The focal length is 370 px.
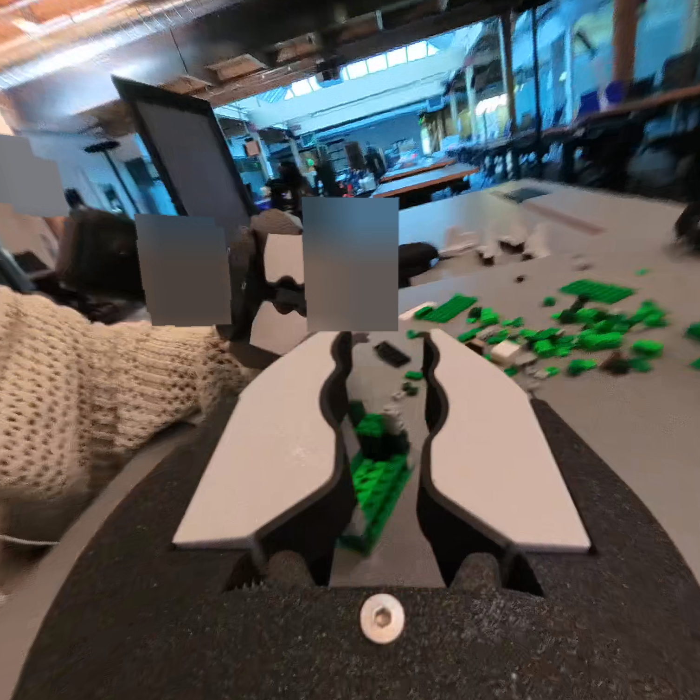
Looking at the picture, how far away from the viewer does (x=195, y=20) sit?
4.430 m

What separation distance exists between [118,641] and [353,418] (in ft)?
0.584

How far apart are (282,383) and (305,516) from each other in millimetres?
40

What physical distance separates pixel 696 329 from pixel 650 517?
0.279m

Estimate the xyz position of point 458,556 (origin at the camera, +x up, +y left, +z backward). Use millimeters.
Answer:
(-40, -21, -68)

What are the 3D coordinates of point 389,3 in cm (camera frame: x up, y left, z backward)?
(396.8, -49.3, -439.5)

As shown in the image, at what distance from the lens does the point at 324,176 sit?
3282 millimetres

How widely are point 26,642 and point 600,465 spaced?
0.950ft

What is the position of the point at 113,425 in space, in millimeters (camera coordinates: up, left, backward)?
(-68, 203, -348)

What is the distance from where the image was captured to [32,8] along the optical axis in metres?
4.484

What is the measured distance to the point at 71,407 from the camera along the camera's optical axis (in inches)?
12.71

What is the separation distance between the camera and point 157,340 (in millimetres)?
364

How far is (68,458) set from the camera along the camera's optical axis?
1.025 feet

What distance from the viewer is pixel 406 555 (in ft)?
0.589

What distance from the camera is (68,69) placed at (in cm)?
495.4

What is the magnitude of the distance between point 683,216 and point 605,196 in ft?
1.866

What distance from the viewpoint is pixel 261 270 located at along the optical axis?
22.7 centimetres
